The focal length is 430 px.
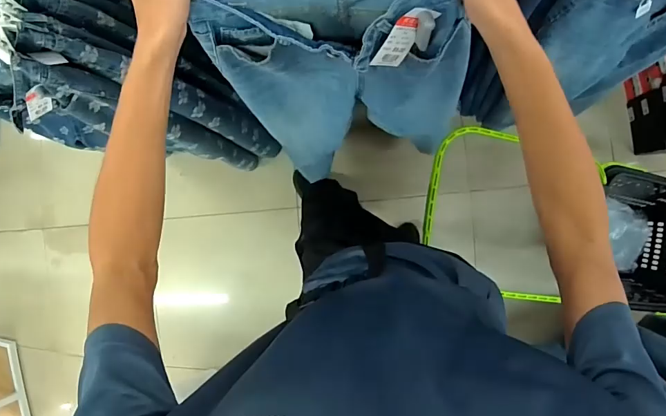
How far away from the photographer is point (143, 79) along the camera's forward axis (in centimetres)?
34.5

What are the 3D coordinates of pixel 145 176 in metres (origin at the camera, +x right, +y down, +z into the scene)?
(-0.171, -0.029, 0.363)

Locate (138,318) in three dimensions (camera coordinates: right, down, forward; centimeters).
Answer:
(-15.8, 9.4, 31.6)

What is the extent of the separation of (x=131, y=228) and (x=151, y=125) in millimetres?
98

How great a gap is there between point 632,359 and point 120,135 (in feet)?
1.538

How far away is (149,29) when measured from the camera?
333 mm

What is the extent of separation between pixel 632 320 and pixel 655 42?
27.89 inches

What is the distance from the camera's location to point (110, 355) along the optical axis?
0.268 metres

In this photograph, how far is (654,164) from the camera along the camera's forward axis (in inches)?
54.43

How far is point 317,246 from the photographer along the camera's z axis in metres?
0.777

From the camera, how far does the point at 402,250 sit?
2.062ft

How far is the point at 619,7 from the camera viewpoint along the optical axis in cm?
49.6

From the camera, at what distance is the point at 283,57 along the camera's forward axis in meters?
0.520

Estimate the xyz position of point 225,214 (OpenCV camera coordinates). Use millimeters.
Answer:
(-412, 24, 1593)

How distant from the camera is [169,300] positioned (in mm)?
1628
